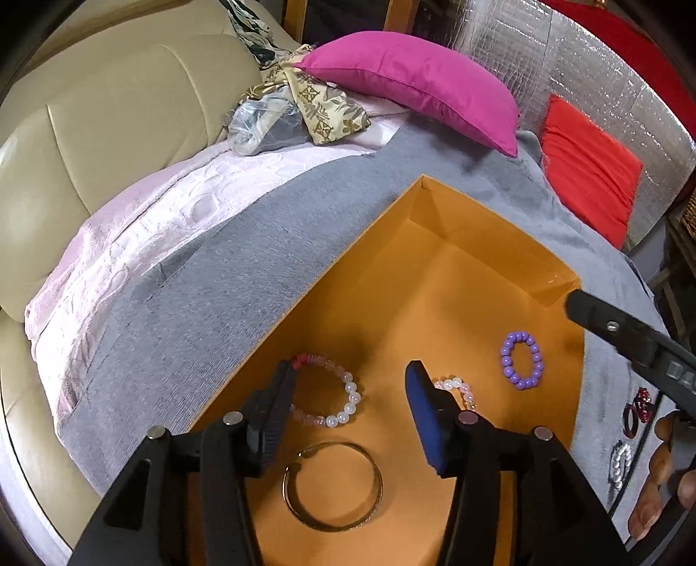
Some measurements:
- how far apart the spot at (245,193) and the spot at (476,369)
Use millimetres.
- The distance is about 312 millimetres.
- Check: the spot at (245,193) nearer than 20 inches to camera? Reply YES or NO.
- YES
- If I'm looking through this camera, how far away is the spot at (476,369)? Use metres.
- It's roughly 0.194 metres from the lens.
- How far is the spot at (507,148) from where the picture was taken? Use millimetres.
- That's 273 millimetres.
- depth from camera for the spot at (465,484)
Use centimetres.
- It's roughly 4.8 centimetres from the lens.
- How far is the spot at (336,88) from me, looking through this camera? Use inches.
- Roughly 15.4 inches from the viewpoint.
